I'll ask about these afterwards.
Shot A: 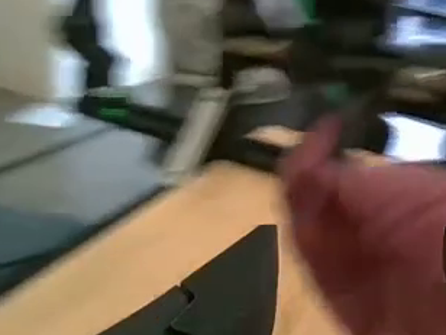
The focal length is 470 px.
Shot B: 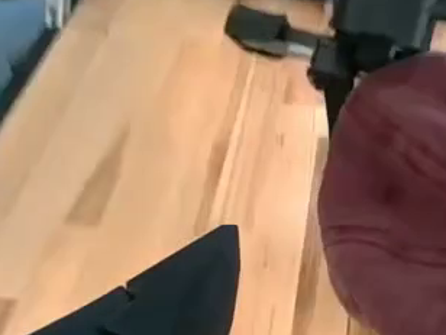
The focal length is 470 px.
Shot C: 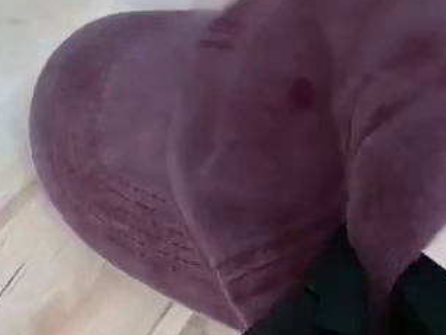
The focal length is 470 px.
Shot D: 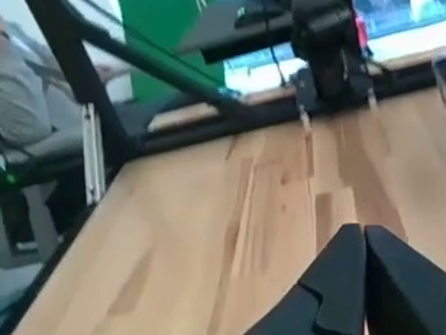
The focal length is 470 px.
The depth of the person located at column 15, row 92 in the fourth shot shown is 51 in.
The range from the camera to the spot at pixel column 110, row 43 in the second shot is 23 in.
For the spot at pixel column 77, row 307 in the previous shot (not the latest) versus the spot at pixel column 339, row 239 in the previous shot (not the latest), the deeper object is the spot at pixel column 77, row 307 in the previous shot (not the latest).
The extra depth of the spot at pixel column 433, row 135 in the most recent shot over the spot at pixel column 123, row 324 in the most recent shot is 3 in.
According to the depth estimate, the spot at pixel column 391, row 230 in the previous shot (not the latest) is 3 in from the camera.
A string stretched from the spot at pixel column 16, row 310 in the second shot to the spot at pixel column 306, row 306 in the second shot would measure 9 in.
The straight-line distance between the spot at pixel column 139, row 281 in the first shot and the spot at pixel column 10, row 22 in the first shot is 121 in.
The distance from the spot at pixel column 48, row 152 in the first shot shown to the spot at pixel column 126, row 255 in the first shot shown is 89 in.
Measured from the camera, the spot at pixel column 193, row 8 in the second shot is 24 in away.
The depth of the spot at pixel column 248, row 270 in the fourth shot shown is 18 in.
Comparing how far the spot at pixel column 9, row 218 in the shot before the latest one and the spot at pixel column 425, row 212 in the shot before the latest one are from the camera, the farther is the spot at pixel column 9, row 218 in the shot before the latest one.
